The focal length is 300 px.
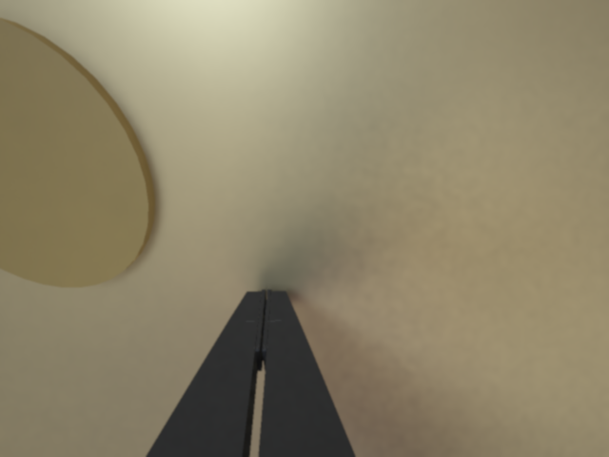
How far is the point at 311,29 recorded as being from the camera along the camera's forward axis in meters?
0.077

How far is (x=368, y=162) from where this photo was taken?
90 mm

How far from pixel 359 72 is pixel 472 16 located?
2.9 cm

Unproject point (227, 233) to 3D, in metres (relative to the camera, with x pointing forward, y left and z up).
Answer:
(0.106, 0.027, -0.002)

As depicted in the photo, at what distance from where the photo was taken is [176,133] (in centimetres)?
9.3

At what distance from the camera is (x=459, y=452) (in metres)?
0.146

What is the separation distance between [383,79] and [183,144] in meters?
0.062

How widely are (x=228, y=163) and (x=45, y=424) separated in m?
0.204

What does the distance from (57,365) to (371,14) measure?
20.1 cm

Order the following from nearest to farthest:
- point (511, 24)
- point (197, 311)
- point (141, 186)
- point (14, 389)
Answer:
1. point (511, 24)
2. point (141, 186)
3. point (197, 311)
4. point (14, 389)

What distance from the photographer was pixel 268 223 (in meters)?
0.103

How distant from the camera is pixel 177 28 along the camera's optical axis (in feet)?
0.264

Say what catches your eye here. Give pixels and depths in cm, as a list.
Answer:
- coaster (66, 169): 9.8 cm

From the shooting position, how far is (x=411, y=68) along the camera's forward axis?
0.258ft

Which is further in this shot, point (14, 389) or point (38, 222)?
point (14, 389)

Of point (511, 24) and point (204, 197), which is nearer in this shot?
point (511, 24)

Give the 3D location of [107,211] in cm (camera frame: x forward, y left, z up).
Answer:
(10.3, 6.8, 0.6)

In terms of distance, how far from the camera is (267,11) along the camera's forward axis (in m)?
0.077
